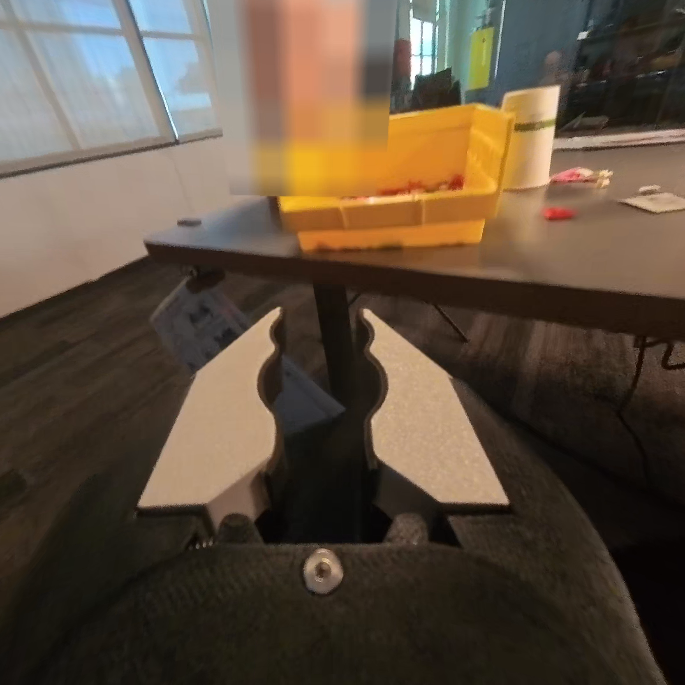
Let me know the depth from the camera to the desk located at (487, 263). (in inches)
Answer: approx. 11.6 inches
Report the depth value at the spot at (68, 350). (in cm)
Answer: approx. 162.4 centimetres
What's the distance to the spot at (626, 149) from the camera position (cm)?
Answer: approx. 60.3 centimetres
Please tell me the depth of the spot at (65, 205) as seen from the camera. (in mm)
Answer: approx. 2136 millimetres
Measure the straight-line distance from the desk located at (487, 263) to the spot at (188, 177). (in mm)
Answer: approx. 3245 millimetres
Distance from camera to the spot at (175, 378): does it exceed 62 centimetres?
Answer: yes
